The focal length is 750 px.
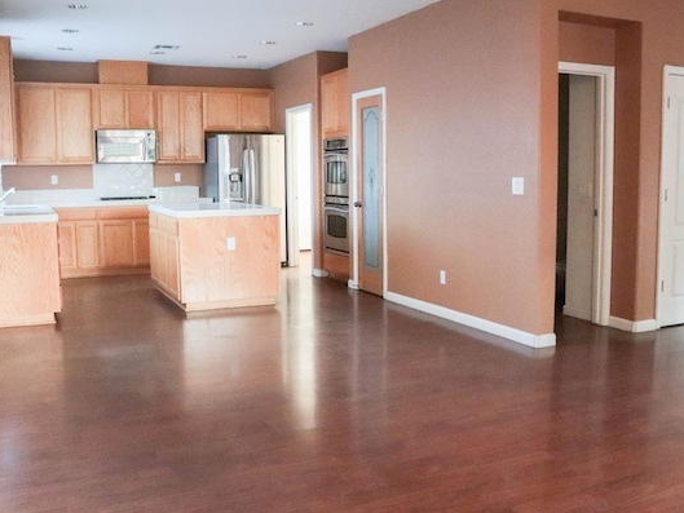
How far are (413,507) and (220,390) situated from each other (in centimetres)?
181

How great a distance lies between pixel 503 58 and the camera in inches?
211

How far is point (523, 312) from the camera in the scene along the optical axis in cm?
532

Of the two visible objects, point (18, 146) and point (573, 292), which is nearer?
point (573, 292)

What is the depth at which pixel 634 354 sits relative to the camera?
498cm

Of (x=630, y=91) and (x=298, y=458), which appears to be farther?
(x=630, y=91)

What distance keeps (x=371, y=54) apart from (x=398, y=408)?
4322mm

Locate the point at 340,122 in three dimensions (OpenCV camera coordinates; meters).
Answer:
(-0.01, -1.47, 8.16)

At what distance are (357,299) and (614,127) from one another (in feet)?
9.42

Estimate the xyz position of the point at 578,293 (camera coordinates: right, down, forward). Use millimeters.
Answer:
(1979, 314, 6185)

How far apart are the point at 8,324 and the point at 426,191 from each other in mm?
3658

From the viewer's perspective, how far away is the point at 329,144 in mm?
8474

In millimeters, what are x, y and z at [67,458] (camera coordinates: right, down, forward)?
(-1213, 894, 3360)

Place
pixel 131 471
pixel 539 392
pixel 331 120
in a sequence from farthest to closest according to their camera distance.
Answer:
pixel 331 120, pixel 539 392, pixel 131 471

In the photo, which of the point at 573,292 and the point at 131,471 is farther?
the point at 573,292

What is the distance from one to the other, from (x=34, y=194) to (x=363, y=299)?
4735 millimetres

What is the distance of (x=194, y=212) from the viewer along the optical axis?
262 inches

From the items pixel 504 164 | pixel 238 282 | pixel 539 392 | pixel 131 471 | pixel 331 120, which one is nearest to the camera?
pixel 131 471

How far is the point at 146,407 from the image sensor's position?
13.2 ft

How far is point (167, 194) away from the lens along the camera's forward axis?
1002 cm

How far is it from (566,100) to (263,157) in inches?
156

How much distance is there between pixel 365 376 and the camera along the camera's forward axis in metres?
4.54

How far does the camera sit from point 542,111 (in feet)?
16.6
